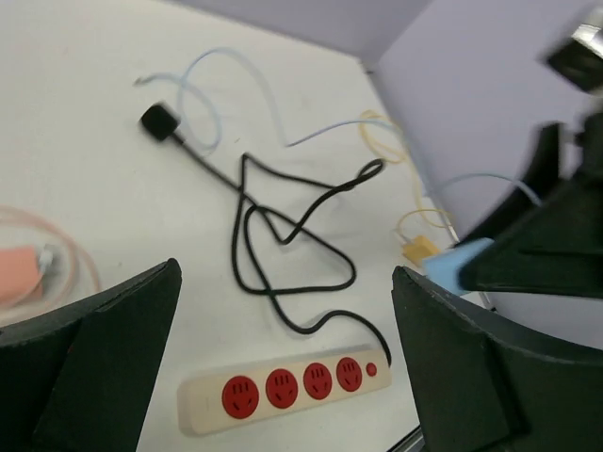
will need to grip the strip, how wide is it -> 4.9 cm
